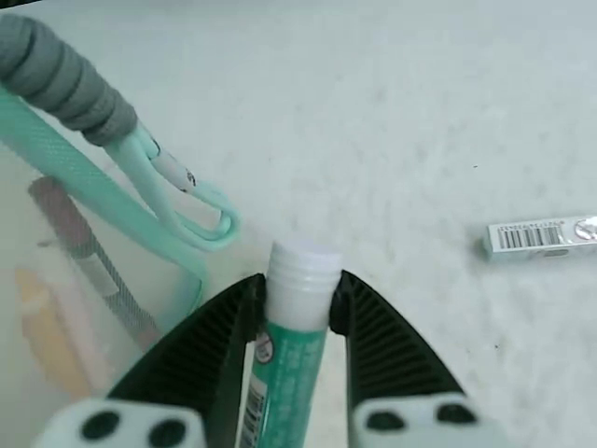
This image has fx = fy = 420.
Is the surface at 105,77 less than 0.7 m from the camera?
yes
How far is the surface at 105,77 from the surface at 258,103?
0.157 m
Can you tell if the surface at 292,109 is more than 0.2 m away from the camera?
yes
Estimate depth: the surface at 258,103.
0.315 m
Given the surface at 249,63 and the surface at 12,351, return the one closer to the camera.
the surface at 12,351
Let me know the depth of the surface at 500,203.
0.241 m
